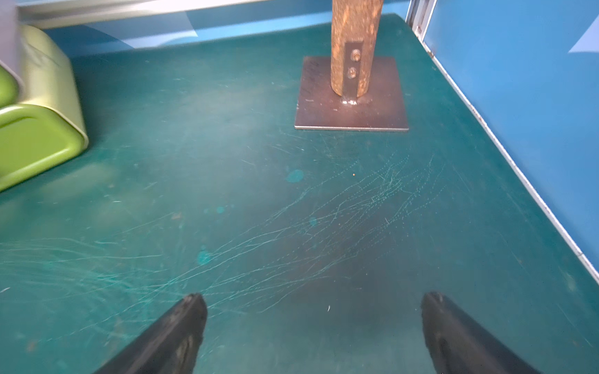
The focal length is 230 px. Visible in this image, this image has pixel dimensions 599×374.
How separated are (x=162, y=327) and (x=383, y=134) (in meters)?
0.287

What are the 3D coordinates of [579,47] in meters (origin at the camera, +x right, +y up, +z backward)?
(0.282, 0.130, -0.219)

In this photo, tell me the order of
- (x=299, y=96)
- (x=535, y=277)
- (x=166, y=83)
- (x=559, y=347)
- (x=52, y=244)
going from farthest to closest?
(x=166, y=83)
(x=299, y=96)
(x=52, y=244)
(x=535, y=277)
(x=559, y=347)

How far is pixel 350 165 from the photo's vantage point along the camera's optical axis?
0.903 feet

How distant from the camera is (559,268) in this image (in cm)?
21.0

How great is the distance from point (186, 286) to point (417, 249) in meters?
0.219

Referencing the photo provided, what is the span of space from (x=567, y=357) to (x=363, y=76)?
0.305 m

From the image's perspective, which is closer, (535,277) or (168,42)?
(535,277)

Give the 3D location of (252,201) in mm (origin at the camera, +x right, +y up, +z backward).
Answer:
(-51, -14, -258)

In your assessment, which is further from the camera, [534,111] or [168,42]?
[168,42]

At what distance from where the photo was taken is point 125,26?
0.411m

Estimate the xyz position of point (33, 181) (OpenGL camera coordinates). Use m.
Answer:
(-0.314, 0.006, -0.286)

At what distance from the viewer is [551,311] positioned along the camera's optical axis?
19.4cm

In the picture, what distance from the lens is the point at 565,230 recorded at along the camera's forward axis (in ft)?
0.734

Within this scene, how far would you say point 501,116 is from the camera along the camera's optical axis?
11.98 inches

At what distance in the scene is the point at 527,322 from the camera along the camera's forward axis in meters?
0.191

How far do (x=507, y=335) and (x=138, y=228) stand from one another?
13.79 inches

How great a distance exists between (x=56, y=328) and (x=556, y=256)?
17.80 inches

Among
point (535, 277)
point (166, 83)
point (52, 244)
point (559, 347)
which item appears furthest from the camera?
point (166, 83)

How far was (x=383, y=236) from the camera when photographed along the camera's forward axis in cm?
23.2

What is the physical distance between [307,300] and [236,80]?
31.0cm

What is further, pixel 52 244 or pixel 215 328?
pixel 52 244

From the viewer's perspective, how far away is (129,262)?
0.232 meters
